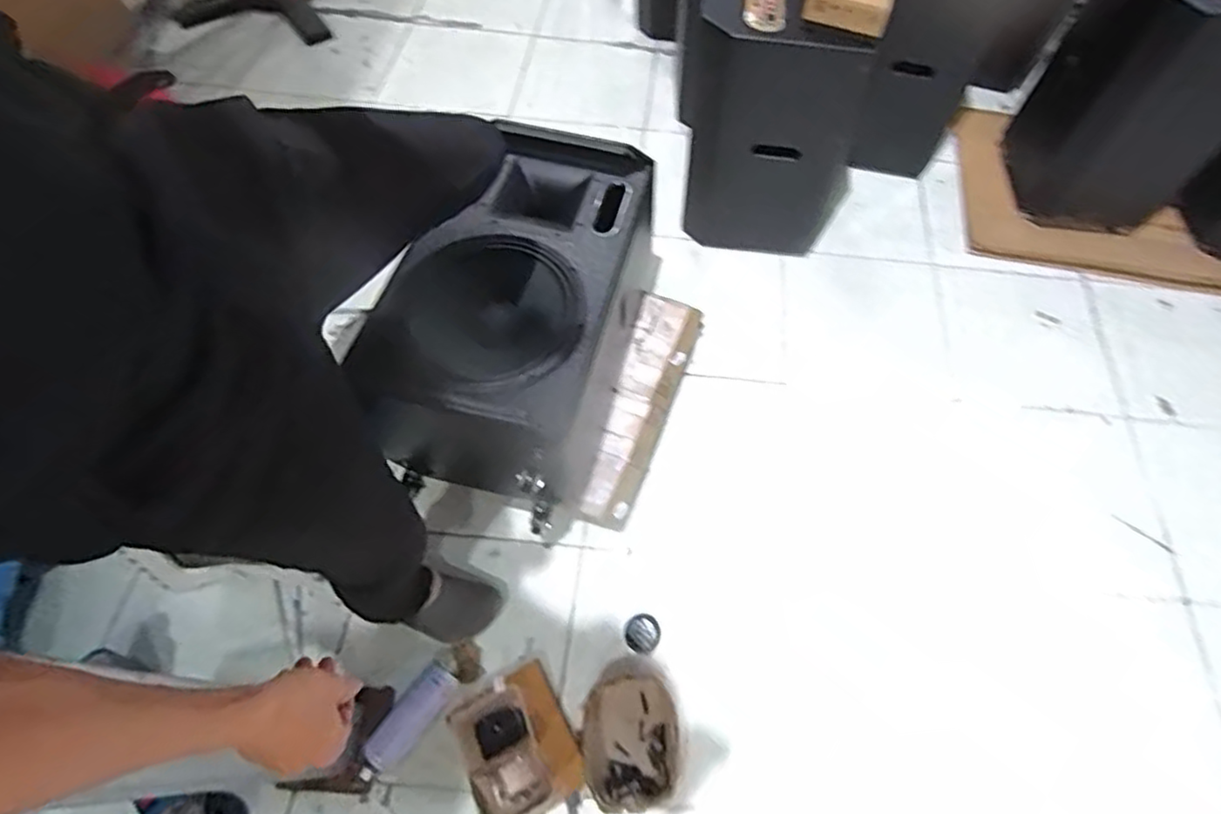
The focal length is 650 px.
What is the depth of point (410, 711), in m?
1.04
